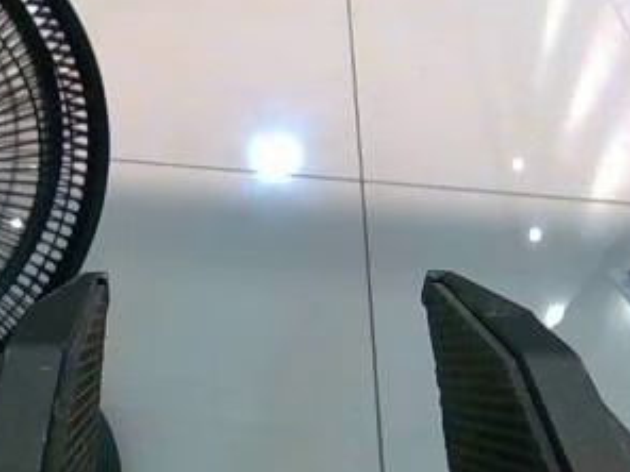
camera depth of the point at (x=448, y=347) (inches):
4
distance camera to the point at (x=599, y=200) (inches):
45
range to the point at (x=77, y=366) (inches):
3
estimated depth of the point at (x=358, y=145) (inches):
45
the point at (x=496, y=383) depth from viewpoint (inches):
4
the point at (x=528, y=190) distance from the point at (x=77, y=366) (inches):
43
